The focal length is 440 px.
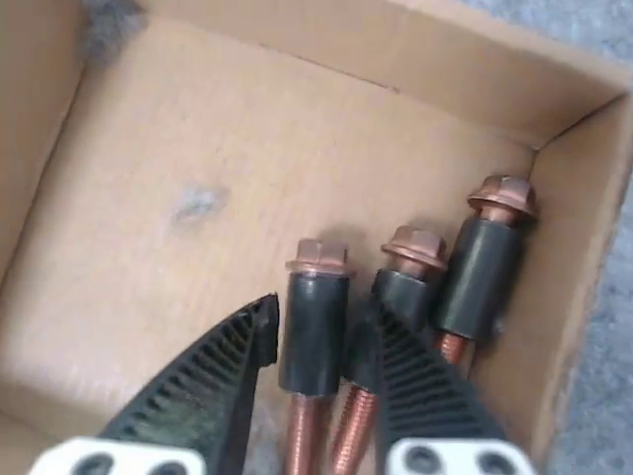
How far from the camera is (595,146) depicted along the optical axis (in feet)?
0.399

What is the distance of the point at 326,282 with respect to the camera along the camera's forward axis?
0.128m

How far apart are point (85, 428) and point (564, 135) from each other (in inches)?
7.00

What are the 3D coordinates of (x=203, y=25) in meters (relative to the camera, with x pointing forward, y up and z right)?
(0.157, 0.075, -0.043)

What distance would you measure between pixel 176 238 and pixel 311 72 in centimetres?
7.4

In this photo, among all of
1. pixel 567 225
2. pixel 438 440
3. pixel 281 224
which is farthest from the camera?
pixel 281 224

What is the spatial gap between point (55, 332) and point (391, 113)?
0.439 ft

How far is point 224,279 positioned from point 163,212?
0.031m

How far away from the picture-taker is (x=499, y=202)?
0.441 ft

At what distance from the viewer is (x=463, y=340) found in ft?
0.453

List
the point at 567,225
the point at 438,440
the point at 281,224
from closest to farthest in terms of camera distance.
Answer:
the point at 438,440
the point at 567,225
the point at 281,224

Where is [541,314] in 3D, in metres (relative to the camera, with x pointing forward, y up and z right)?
(0.119, -0.020, 0.057)

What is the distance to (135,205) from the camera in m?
0.150

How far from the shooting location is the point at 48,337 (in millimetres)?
145

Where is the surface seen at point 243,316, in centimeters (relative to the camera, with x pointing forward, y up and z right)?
(11.4, -2.0, -2.1)

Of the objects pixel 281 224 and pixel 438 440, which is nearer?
pixel 438 440

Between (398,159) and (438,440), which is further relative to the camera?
(398,159)

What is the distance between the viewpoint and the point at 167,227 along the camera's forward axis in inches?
5.89

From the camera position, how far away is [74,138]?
15.3cm

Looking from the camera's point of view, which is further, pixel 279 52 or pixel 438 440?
pixel 279 52

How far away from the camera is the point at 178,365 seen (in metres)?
0.096

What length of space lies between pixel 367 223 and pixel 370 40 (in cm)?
5.7

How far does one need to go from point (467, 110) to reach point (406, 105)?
2.0 centimetres
